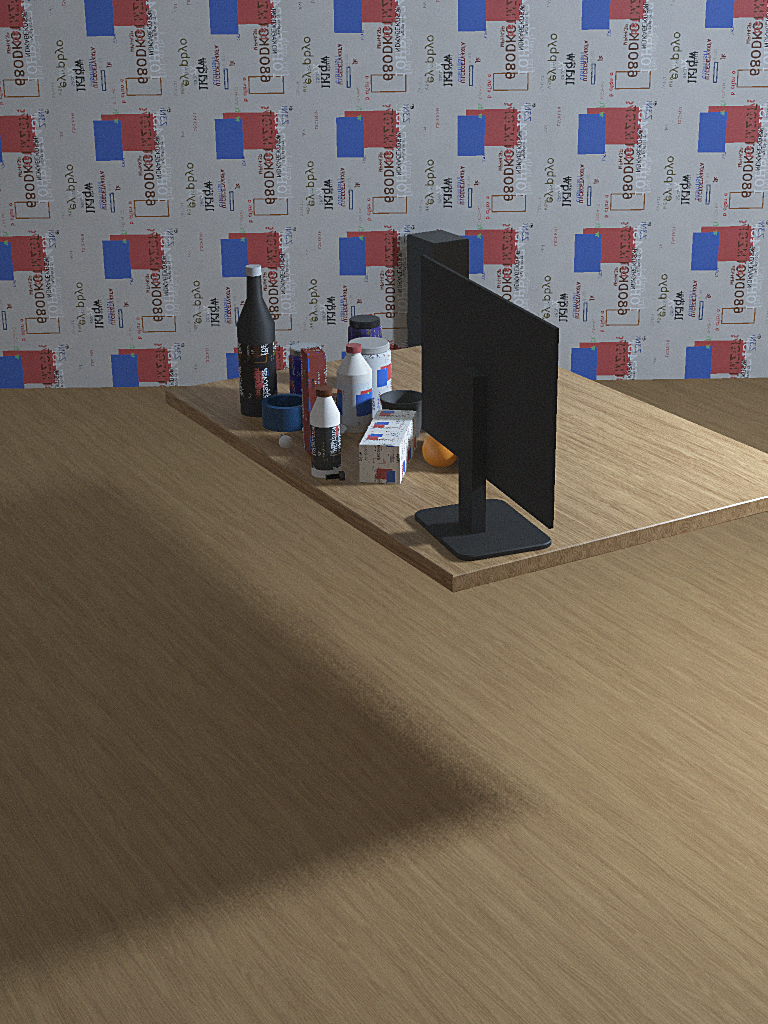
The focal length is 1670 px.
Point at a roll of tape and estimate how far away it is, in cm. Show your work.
Position in the image: (282, 413)
Edge pixels: (262, 413), (301, 413)
Span in pixels = 301 - 262 = 39 px
True span: about 7.8 cm
Distance = focal length * true span / span in pixels = 1670 * 7.8 / 39 = 334.0 cm
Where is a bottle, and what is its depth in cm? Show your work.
Position in the image: (256, 347)
Edge pixels: (253, 264), (259, 416)
Span in pixels = sqrt((259 - 253)^2 + (416 - 264)^2) = 152 px
True span: about 30.5 cm
Distance = focal length * true span / span in pixels = 1670 * 30.5 / 152 = 335.1 cm
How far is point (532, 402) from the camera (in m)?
2.520
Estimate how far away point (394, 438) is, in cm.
301.1
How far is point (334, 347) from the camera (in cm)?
567.2
